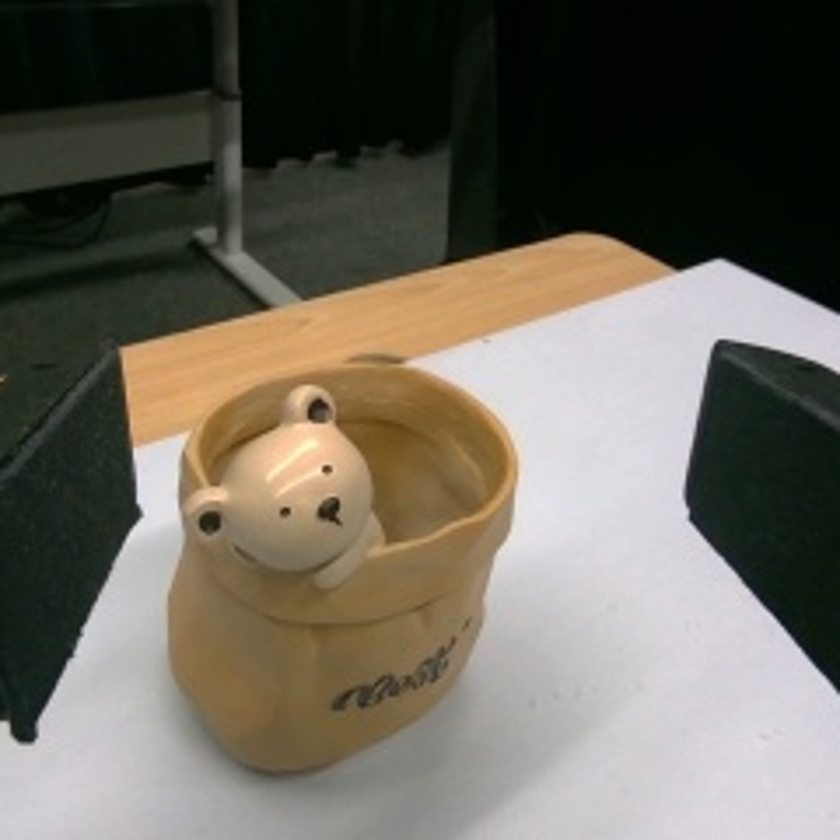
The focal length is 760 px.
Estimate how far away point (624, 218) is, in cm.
112.4
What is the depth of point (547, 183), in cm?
126.9
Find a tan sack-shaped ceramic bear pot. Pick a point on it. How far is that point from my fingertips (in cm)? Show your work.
Where the fingertips would meet: at (390, 388), depth ≈ 10.8 cm
Tan sack-shaped ceramic bear pot: at (348, 467), depth ≈ 13.8 cm
Forward = object depth - fingertip depth = 13.8 - 10.8 = 3.0 cm
Right of the fingertips ≈ -0.6 cm
Down from the fingertips ≈ 1.3 cm
Straight-line distance = √(forward² + right² + down²) = √(3.0² + (-0.6)² + 1.3²) = 3.3 cm
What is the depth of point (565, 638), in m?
0.23
